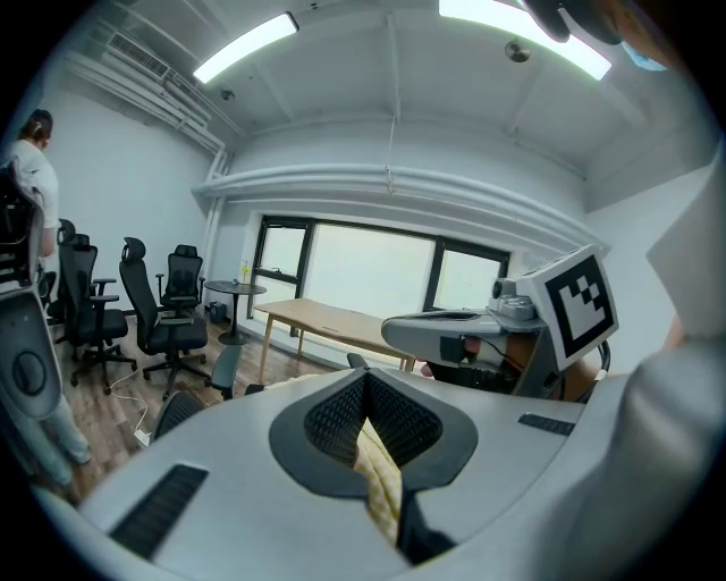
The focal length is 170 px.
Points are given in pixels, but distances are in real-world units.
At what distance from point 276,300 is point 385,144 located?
2693 mm

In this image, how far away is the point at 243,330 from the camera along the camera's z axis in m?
2.368

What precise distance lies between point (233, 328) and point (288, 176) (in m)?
2.092

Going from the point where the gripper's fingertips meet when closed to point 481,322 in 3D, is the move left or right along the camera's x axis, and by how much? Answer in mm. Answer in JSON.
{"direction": "right", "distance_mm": 87}

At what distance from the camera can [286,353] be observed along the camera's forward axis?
2118 mm

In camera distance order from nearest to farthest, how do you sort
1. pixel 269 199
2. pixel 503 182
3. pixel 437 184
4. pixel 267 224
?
1. pixel 437 184
2. pixel 503 182
3. pixel 269 199
4. pixel 267 224

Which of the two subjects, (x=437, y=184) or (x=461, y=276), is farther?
(x=461, y=276)

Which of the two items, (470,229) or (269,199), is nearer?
(470,229)

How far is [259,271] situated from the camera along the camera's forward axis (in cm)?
257.3

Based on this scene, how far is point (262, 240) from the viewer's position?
8.325 feet

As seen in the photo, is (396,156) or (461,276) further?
(461,276)

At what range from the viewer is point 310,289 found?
8.002 feet

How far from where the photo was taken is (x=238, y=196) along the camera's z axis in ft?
7.524

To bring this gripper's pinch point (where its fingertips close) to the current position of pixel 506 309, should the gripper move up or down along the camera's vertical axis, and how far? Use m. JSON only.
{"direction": "up", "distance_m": 0.035}

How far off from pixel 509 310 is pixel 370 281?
215.3 centimetres

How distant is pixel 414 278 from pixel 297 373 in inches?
71.81

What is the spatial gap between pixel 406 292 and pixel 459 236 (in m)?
0.952

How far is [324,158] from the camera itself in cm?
189.3

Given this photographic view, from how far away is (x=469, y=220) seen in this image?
1673mm

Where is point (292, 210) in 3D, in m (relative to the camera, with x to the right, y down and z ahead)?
(-0.989, -1.059, 2.146)

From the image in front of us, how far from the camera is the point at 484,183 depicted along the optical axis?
114.6 centimetres

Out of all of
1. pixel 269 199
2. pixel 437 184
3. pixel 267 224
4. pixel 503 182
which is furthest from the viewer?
pixel 267 224

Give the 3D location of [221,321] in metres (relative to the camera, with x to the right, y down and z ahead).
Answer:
(-2.401, 0.584, 2.382)

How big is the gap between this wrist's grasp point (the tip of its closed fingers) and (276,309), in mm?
1537

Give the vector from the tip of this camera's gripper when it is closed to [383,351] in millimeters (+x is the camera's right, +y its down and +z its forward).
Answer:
(129, 384, 1013)

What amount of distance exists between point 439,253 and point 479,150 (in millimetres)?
1441

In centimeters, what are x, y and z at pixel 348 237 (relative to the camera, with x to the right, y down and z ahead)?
(-20.9, -68.6, 230.8)
